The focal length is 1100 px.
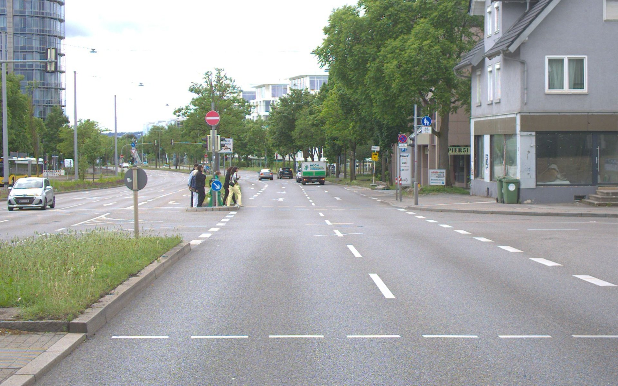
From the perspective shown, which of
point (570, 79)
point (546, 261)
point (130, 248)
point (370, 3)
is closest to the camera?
point (130, 248)

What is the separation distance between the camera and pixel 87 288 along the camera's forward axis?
37.3 ft

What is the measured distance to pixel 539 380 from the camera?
8.23 metres

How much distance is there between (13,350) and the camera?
29.7 feet

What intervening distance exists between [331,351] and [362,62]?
5271cm

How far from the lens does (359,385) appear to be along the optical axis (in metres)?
7.97

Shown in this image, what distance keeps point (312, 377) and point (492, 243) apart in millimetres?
15515

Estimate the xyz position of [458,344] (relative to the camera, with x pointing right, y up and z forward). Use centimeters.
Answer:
(134, -137, 973)

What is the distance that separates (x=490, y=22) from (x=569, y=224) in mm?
30095

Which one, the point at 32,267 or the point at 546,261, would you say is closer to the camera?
the point at 32,267

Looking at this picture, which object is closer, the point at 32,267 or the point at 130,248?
the point at 32,267

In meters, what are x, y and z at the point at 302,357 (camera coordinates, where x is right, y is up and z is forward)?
(-0.03, -1.39, 9.12)

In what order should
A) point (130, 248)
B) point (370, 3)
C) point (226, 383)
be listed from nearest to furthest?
1. point (226, 383)
2. point (130, 248)
3. point (370, 3)

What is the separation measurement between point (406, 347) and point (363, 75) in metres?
52.9

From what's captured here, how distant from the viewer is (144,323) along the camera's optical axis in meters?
11.0

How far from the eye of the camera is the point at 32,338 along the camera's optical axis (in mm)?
9660

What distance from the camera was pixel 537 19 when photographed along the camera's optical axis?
4409cm

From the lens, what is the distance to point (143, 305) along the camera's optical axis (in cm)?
1246

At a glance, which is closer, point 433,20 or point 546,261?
point 546,261

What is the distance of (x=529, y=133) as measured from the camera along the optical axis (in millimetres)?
43639

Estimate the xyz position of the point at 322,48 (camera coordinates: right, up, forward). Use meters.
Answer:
(0.91, 8.10, 63.81)

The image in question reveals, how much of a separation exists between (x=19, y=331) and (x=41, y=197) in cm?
4050

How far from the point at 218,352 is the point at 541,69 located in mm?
36170
